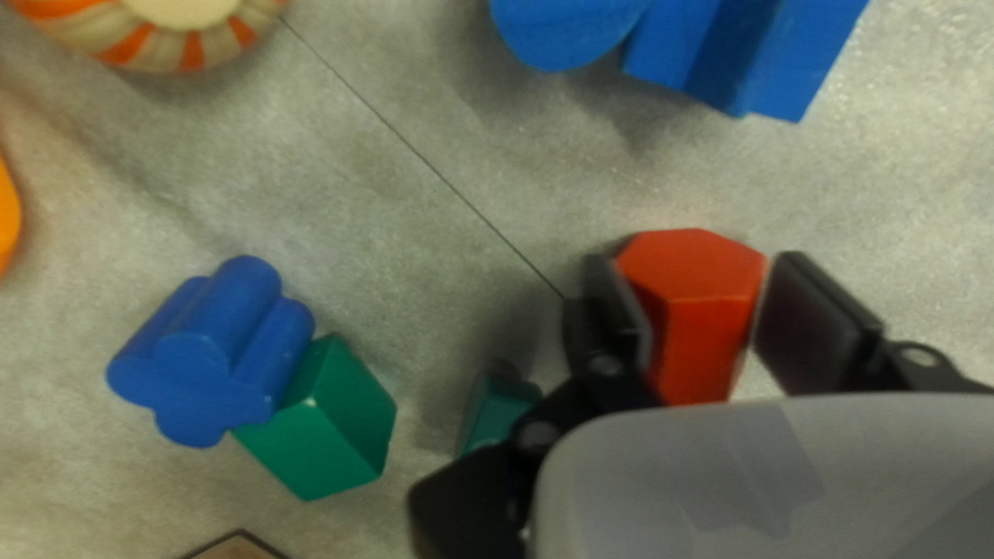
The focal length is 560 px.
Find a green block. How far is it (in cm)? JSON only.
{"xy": [322, 443], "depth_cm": 17.2}
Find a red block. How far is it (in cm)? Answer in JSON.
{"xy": [691, 270], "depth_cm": 14.1}
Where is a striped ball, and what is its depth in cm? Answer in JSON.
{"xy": [150, 35], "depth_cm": 10.7}
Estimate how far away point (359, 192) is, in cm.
16.1
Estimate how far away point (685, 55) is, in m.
0.111
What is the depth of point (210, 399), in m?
0.154
